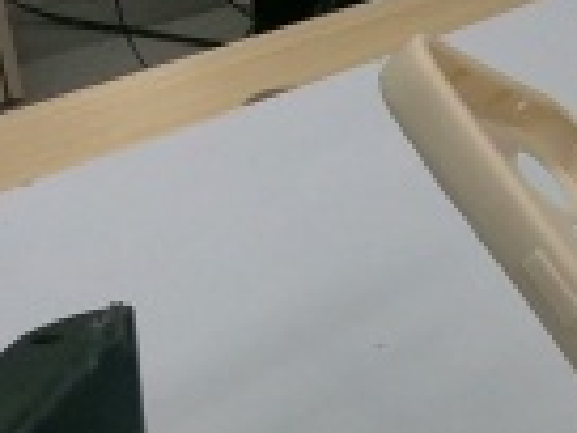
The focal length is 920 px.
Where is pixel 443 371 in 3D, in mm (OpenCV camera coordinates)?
(54, 54, 314)

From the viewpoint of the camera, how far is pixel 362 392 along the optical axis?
307 mm

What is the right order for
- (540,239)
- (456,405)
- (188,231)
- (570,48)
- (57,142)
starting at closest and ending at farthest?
(540,239)
(456,405)
(188,231)
(57,142)
(570,48)

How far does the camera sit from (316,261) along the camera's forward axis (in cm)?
36.5

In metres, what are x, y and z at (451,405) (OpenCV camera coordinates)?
(0.055, 0.063, 0.301)

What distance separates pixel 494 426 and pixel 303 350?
73 millimetres

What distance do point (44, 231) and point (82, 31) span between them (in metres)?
1.699

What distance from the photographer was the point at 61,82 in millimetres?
1821

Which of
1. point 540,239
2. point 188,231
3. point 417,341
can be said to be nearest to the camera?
point 540,239

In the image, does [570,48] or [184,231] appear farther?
[570,48]

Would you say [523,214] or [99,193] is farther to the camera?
[99,193]

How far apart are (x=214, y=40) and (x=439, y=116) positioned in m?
1.825

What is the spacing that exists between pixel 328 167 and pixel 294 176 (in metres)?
0.016

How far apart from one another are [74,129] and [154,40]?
151.8 centimetres

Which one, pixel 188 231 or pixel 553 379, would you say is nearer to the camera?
pixel 553 379

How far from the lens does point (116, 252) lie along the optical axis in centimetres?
37.0

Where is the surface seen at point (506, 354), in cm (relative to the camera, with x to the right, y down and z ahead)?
(7.9, 4.9, 32.1)

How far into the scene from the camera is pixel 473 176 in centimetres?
15.5

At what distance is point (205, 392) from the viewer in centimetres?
30.8

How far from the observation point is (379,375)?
12.32 inches

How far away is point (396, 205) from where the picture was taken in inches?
15.67

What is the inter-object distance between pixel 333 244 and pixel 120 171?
0.104 metres

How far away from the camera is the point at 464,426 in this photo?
29.3 cm
